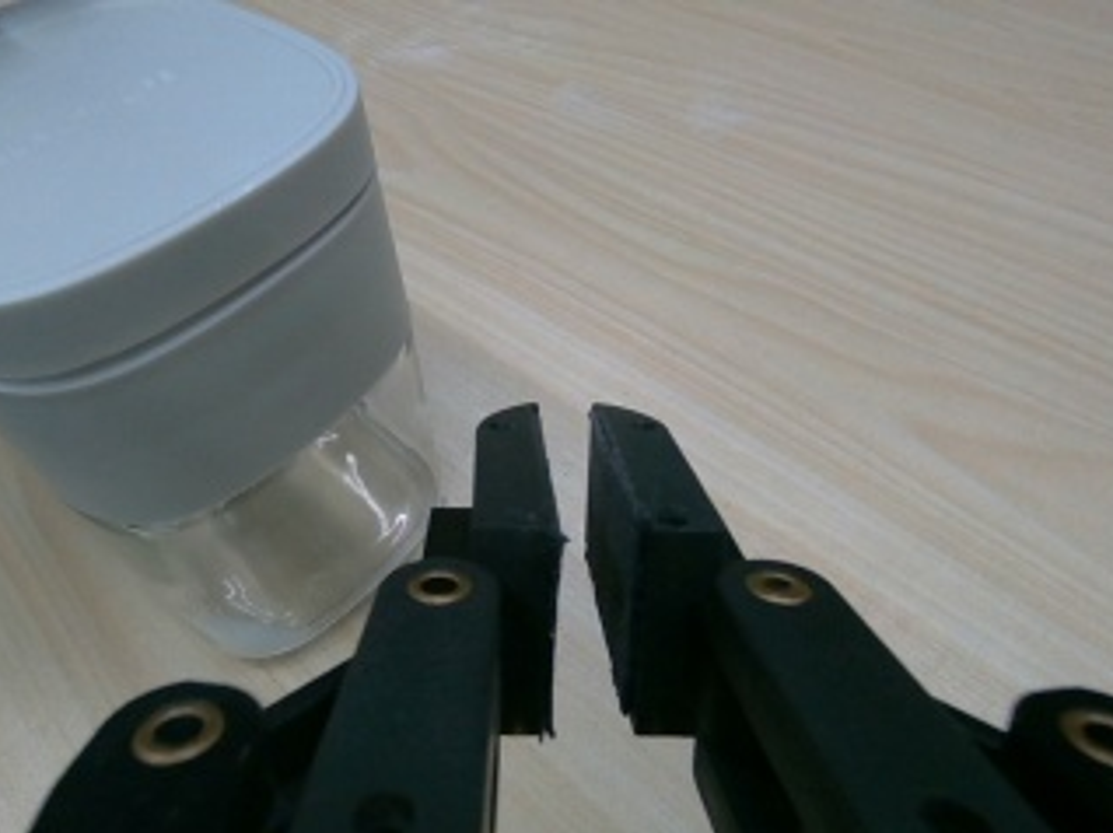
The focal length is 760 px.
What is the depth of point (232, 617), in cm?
18.4
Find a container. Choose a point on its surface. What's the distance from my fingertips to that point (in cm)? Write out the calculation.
Where the fingertips would meet: at (559, 463), depth ≈ 11.2 cm
Container: at (82, 176), depth ≈ 10.1 cm
Forward = object depth - fingertip depth = 10.1 - 11.2 = -1.1 cm
Right of the fingertips ≈ -6.5 cm
Down from the fingertips ≈ -3.9 cm
Straight-line distance = sqrt(forward^2 + right^2 + down^2) = sqrt((-1.1)^2 + (-6.5)^2 + (-3.9)^2) = 7.7 cm
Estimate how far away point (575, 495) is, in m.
0.20
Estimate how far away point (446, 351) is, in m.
0.24
